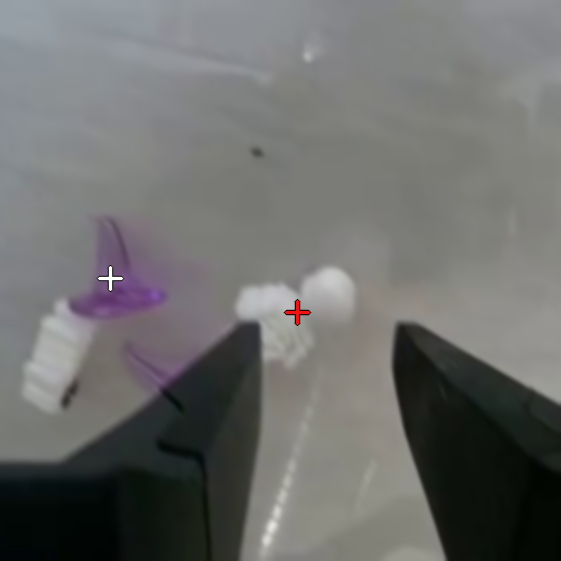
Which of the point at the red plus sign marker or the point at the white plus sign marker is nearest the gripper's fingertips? point at the red plus sign marker
